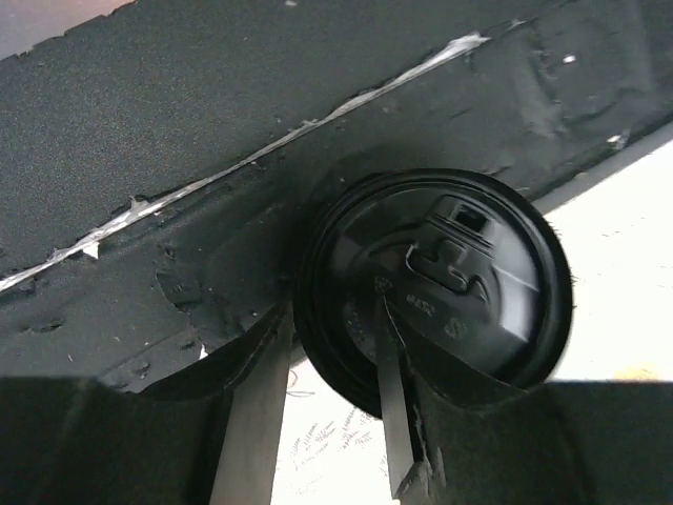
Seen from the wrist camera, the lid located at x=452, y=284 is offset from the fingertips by 43 mm to the right.
